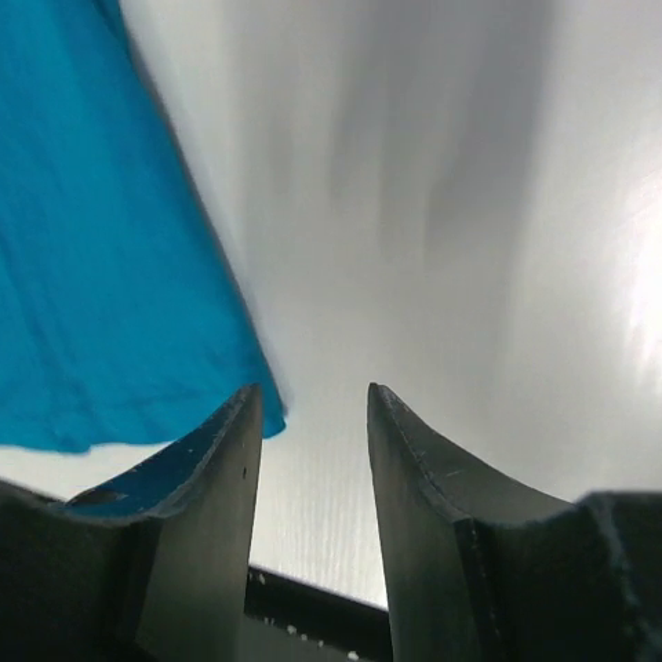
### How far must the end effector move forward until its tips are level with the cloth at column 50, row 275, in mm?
86 mm

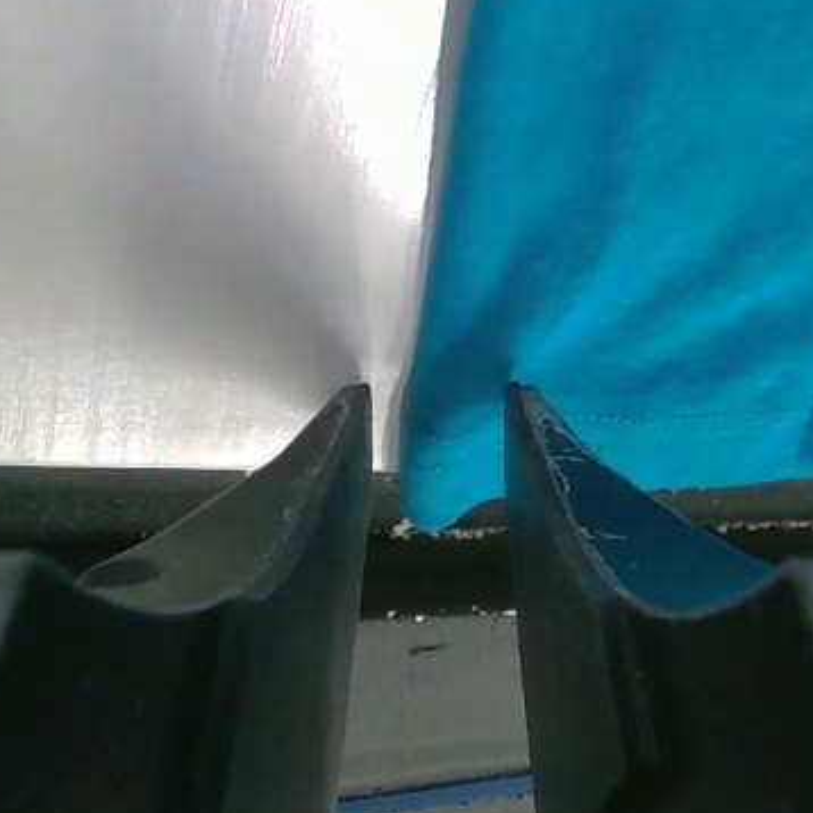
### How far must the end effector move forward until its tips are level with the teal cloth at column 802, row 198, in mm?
50 mm

